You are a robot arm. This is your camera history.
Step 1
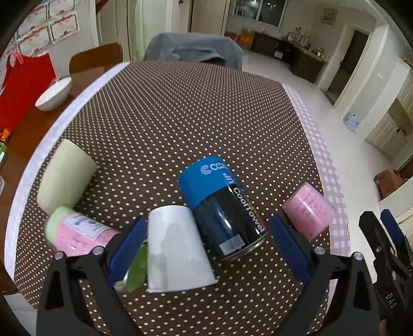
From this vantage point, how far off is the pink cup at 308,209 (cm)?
19.4cm
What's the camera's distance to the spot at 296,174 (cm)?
29.7cm
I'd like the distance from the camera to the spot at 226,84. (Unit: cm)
45.5cm
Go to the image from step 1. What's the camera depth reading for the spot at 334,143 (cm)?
162.0cm
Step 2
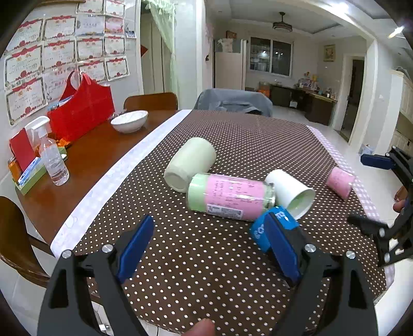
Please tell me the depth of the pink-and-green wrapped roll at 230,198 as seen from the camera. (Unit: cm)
22.9cm
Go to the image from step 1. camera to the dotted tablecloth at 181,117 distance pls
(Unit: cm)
34.3cm
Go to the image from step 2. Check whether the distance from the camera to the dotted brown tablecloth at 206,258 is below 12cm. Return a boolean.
False
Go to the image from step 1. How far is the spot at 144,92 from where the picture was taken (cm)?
39.1cm
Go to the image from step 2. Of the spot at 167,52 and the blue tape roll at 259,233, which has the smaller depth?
The blue tape roll at 259,233
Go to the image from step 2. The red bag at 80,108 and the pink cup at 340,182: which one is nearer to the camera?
The pink cup
